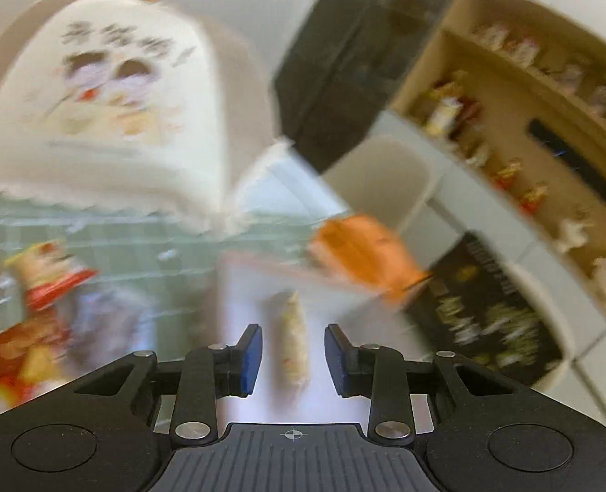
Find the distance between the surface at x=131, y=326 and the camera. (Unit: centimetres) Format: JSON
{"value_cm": 26.3}
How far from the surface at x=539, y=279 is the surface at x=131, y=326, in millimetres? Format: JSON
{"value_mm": 1154}
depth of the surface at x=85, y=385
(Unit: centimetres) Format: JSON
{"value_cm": 6.8}
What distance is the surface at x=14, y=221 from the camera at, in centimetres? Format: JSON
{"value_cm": 26.1}
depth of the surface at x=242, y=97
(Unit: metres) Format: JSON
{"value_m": 0.641}
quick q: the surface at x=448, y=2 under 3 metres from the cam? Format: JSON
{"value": true}
